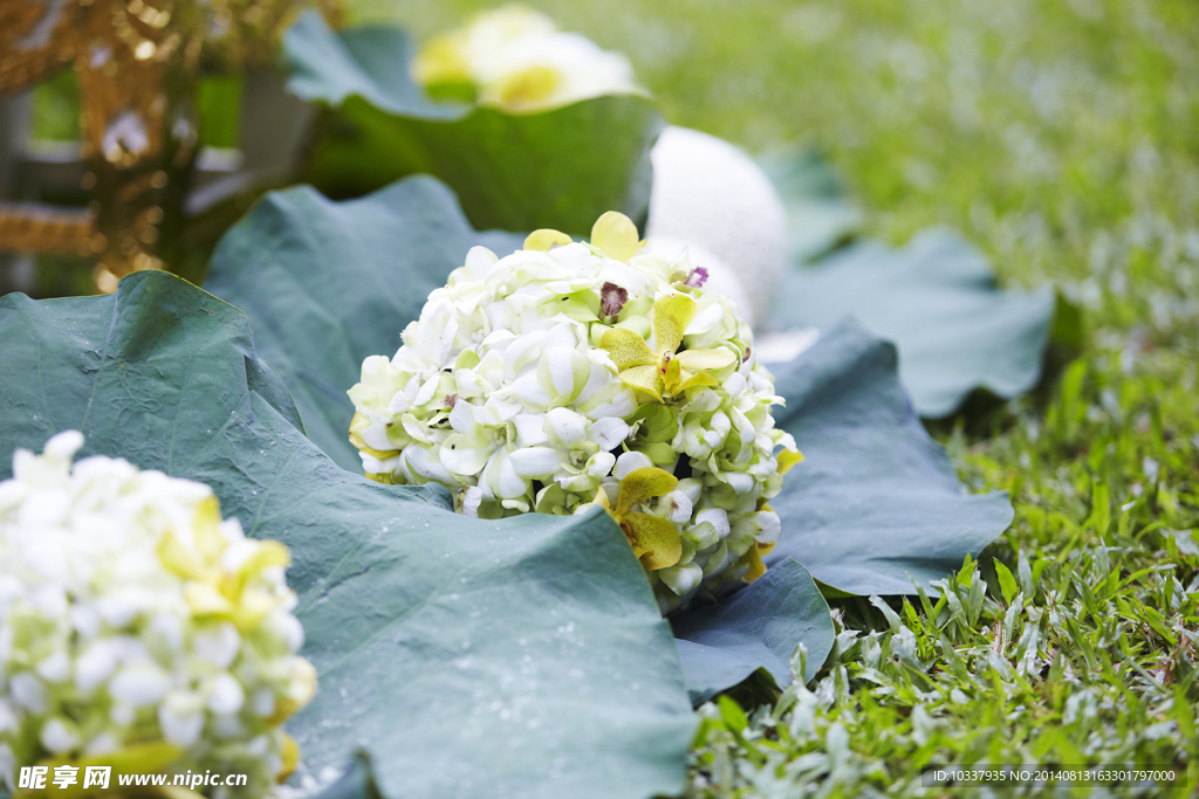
The vector from the large green leaf near (365,307) to the wedding flower ball near (587,403) has a length of 19 cm.
The estimated distance from the surface at (209,355) to the surface at (1088,665) is 40 cm.
As the crow flies, the yellow orchid flower near (666,357) to the surface at (62,353) is 25 cm.
In the depth comparison of the surface at (1088,665) and the large green leaf near (365,307), the closer one is the surface at (1088,665).
